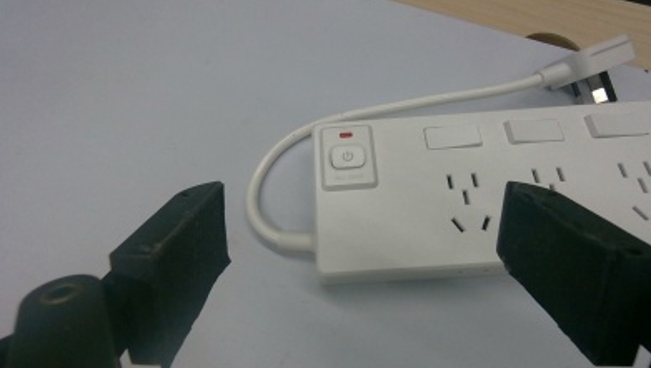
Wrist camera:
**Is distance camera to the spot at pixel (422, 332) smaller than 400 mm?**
yes

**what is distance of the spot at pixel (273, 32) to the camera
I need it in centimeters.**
27.5 cm

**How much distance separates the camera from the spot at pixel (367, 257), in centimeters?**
17.3 cm

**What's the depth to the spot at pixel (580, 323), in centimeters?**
7.2 cm

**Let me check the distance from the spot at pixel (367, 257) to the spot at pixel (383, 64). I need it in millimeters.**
146 mm

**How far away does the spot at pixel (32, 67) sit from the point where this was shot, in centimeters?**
27.6 cm

